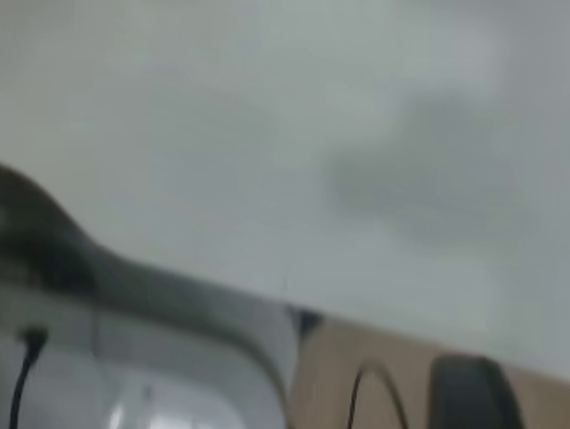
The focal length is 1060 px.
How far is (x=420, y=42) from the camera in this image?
414 mm

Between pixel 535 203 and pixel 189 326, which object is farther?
pixel 189 326

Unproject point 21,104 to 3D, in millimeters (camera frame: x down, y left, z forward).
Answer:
(-45, 108, 432)

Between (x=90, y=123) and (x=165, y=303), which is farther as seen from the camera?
(x=165, y=303)

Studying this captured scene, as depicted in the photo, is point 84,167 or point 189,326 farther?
point 189,326

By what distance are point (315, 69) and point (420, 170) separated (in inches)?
2.30

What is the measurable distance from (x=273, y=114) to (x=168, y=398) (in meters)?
0.406

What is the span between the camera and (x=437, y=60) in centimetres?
41.5

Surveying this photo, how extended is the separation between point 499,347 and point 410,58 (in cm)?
12.4

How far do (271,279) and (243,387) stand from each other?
1.224 feet

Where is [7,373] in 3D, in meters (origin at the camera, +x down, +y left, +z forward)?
(0.116, 0.202, 0.779)

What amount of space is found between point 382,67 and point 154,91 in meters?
0.092

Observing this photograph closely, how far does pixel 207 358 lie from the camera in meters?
0.799

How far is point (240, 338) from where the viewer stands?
2.718 feet

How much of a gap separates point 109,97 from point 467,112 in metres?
0.144

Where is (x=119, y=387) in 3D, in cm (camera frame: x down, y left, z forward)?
(12.7, 12.1, 78.4)

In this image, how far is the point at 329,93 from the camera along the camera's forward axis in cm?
42.1

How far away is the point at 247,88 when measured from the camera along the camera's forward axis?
423mm

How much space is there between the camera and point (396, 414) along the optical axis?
55.51 inches

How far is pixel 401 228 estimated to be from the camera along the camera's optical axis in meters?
0.433

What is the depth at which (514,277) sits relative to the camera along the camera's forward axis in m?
0.434
